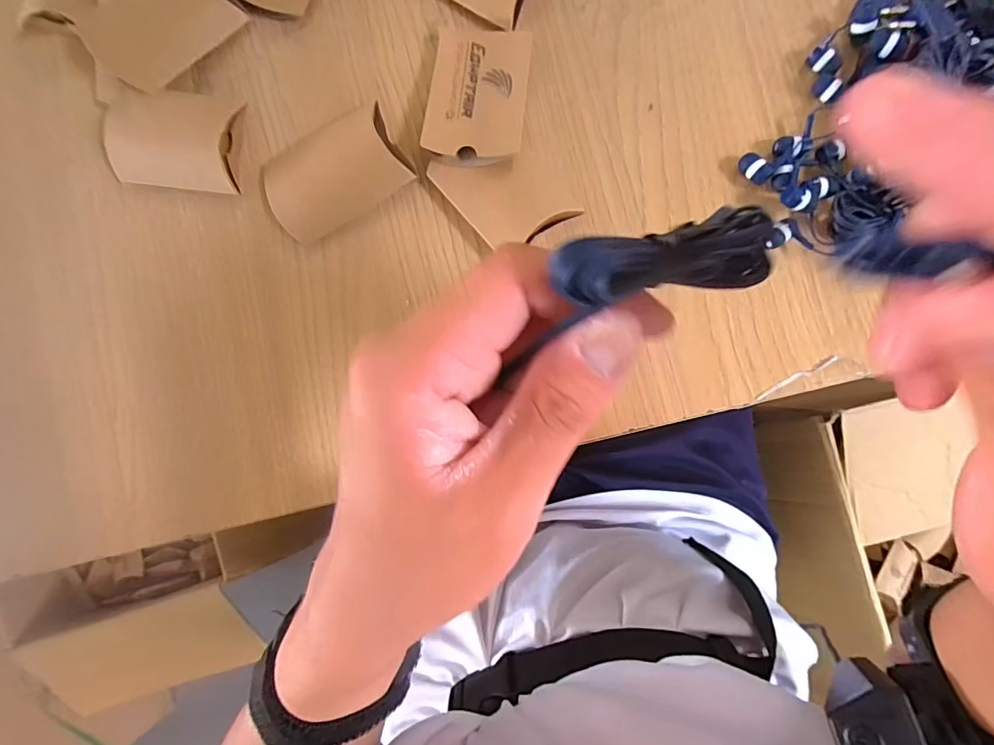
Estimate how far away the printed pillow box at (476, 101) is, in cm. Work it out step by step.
Endpoints: (476, 30), (476, 158)
Physical span ≈ 7.5 cm
Span in pixels = 158 − 30 = 128 px
Focal length ≈ 470 px
Depth = focal length × physical span / span in pixels = 470 × 7.5 / 128 = 27.5 cm
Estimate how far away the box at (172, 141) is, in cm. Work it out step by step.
Endpoints: (102, 139), (229, 139)
Physical span ≈ 8.0 cm
Span in pixels = 229 − 102 = 127 px
Depth = focal length × physical span / span in pixels = 470 × 8.0 / 127 = 29.6 cm
